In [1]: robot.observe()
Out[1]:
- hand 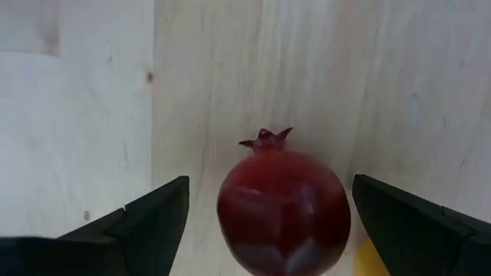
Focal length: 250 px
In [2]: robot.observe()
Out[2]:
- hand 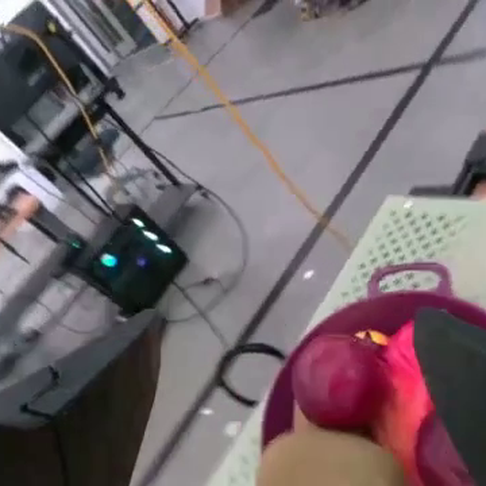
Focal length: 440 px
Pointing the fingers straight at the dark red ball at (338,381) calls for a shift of 3.4cm to the right and 7.5cm down.
